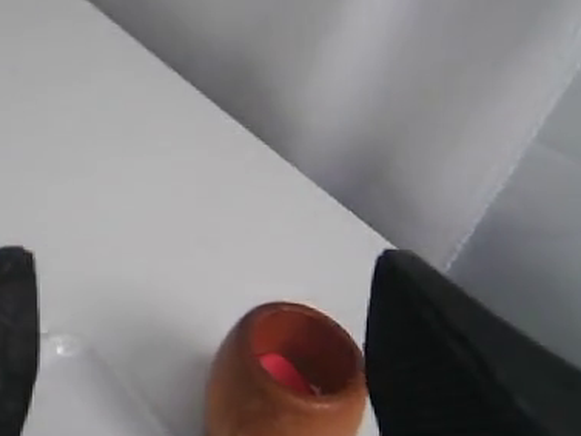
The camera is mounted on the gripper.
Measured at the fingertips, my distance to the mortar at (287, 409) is 36.5 cm.
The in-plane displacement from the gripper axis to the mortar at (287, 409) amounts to 5.7 cm to the right and 24.2 cm down.
